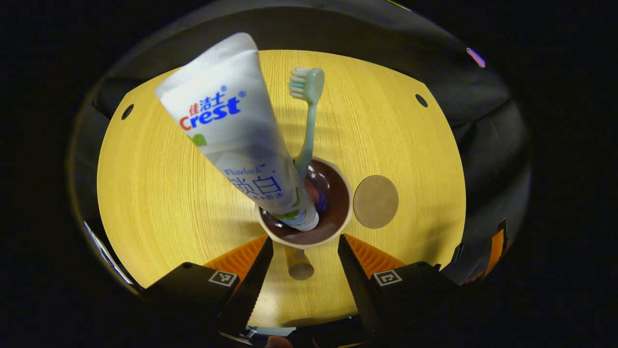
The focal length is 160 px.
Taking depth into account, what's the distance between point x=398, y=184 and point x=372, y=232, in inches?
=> roughly 5.0 inches
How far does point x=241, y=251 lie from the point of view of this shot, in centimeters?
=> 10.5 centimeters or so.
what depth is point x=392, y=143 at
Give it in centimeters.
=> Its depth is about 29.9 centimeters.
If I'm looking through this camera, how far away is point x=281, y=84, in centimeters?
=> Roughly 27.6 centimeters.
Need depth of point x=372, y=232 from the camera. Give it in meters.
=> 0.264 meters or so.
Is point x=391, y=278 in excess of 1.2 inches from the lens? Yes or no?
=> yes
